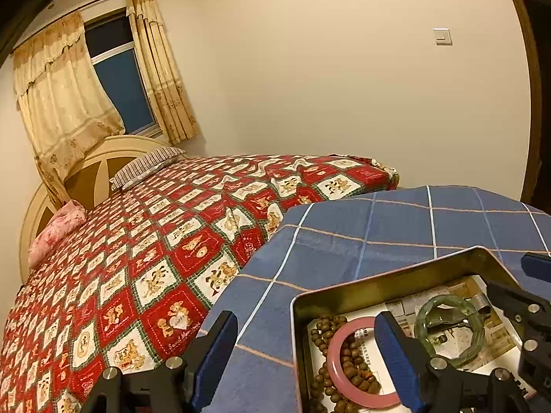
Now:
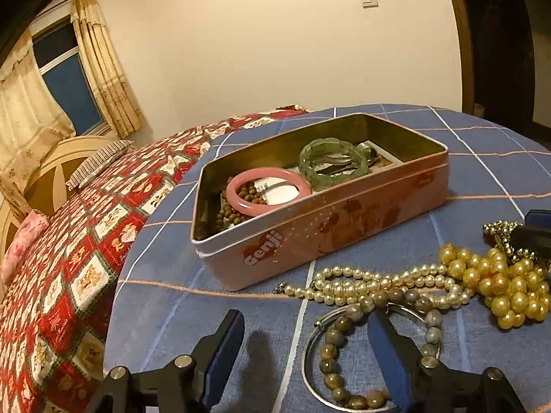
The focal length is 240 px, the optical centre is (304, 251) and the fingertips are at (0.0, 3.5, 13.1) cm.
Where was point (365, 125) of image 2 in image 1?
[483, 260]
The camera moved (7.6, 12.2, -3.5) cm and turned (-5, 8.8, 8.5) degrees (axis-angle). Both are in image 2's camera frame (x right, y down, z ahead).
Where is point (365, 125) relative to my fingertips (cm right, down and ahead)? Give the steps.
Same point in image 1: (483, 260)
Lens distortion: too large to triangulate
Depth ~ 25.9 cm
Right of the camera ~ 7.5 cm
Down from the camera ~ -15.5 cm
From the fingertips = (right, down, depth) - fingertips = (7.5, -15.5, 25.9) - (0.0, 3.5, 13.1) = (7.5, -19.0, 12.8) cm
Between the fingers? no
